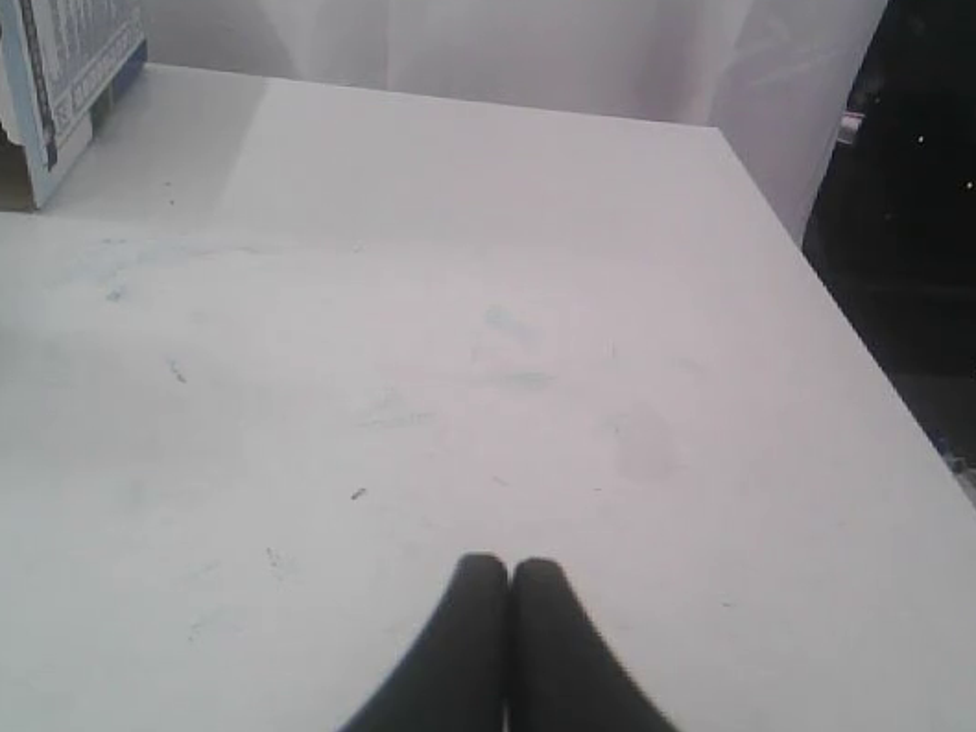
The sideways and vertical offset from the gripper's axis to the box located at (63, 67) is 20.9 cm left and 5.9 cm up.
